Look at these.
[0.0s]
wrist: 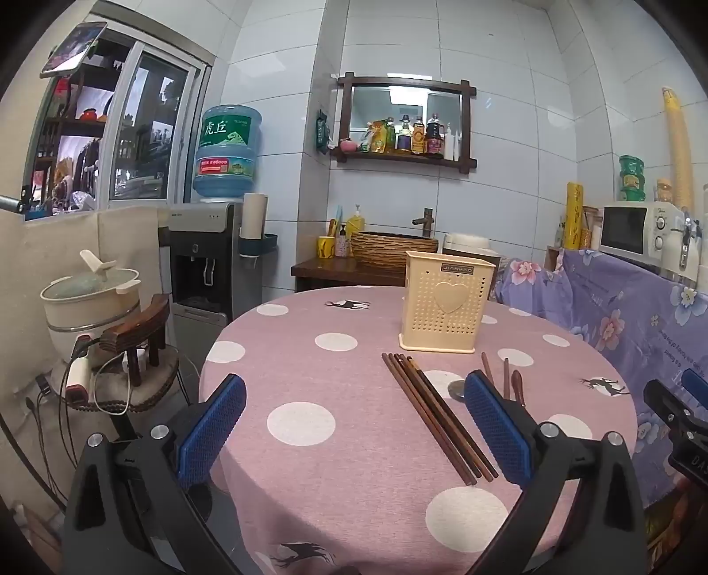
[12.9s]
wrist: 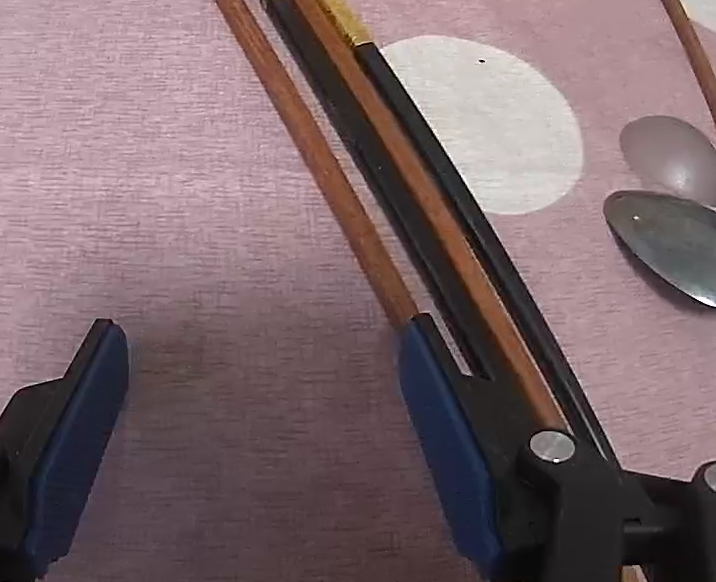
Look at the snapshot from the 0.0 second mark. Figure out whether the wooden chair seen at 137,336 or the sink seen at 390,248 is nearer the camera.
wooden chair
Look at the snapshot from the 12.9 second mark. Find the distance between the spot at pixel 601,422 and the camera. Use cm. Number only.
14.4
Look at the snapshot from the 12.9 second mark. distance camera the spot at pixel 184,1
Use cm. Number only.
17.6
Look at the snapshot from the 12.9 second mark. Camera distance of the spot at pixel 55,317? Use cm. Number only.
12.6
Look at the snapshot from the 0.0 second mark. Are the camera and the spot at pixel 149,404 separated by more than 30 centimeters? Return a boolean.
True
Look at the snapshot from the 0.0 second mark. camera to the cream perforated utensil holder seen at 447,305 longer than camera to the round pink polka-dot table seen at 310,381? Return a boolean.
True
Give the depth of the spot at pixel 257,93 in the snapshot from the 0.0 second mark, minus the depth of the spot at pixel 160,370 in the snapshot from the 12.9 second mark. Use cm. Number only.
83.3
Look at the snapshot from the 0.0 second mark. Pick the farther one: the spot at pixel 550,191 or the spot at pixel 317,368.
spot at pixel 550,191
